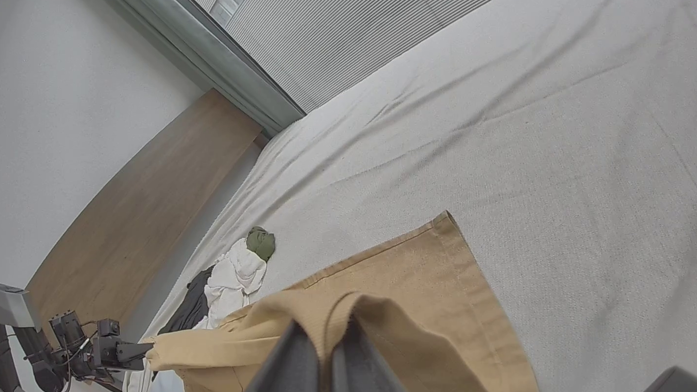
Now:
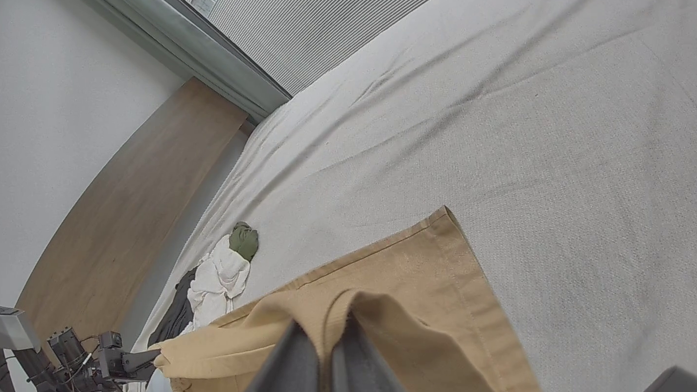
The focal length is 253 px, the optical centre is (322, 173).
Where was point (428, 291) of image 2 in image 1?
[431, 278]
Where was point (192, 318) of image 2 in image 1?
[207, 312]
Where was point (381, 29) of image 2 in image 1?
[394, 54]
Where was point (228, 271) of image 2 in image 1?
[246, 269]
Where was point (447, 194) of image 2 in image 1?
[448, 202]
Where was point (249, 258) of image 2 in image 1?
[266, 258]
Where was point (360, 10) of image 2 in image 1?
[375, 36]
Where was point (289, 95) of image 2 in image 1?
[303, 112]
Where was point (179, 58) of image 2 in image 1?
[201, 70]
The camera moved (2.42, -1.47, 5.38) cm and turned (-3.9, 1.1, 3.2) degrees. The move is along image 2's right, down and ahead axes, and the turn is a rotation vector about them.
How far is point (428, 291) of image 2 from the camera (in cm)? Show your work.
Same point in image 1: (431, 278)
Lens distortion: too large to triangulate
Depth by eye: about 19.8 cm
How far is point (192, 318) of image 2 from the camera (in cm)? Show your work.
Same point in image 1: (207, 312)
Lens distortion: too large to triangulate
Depth by eye: about 44.8 cm
